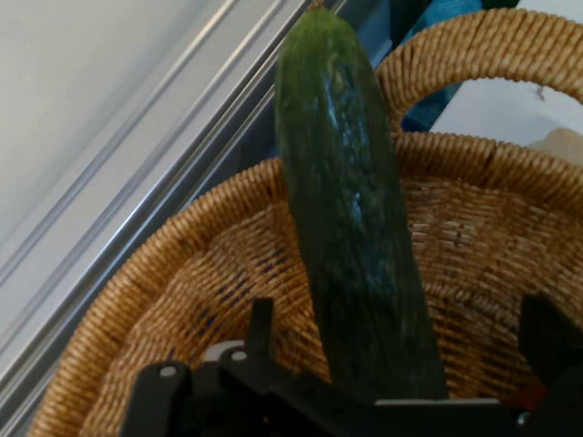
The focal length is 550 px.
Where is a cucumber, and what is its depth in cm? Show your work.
Position in the image: (341, 173)
Edges: (295, 222), (403, 198)
Size in the image = √((403 − 295)² + (222 − 198)²) = 111 px
True size ≈ 4.1 cm
Distance = focal length × true size ÷ size in the image = 550 × 4.1 ÷ 111 = 20.3 cm
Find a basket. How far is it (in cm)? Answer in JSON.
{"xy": [496, 213], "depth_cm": 24.4}
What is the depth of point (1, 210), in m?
0.336
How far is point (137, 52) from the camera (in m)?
0.361
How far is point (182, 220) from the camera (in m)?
0.239
